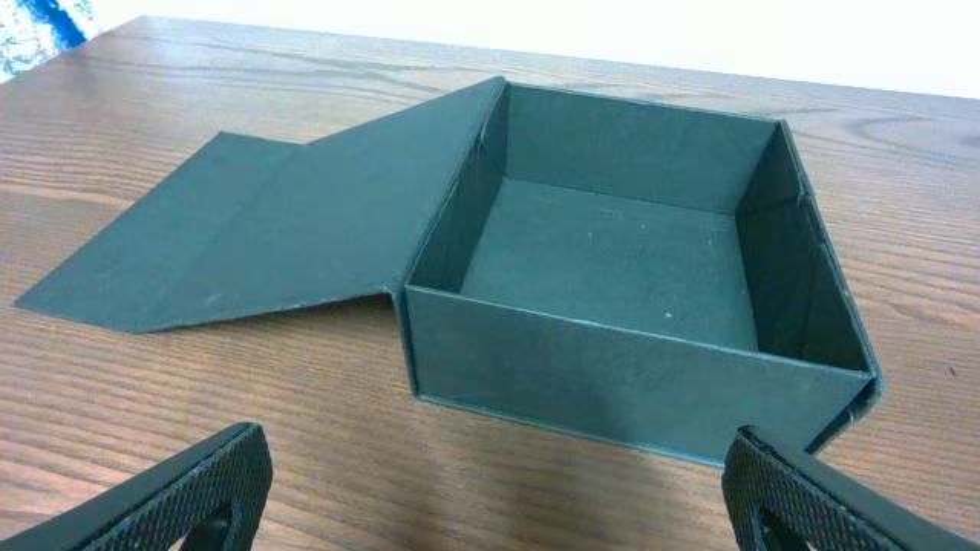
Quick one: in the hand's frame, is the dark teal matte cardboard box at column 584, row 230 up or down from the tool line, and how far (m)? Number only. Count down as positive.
0.051
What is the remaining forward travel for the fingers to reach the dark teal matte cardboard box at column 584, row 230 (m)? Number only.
0.255
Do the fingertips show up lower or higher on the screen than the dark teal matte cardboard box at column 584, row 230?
lower
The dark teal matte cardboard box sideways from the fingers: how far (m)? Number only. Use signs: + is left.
-0.063
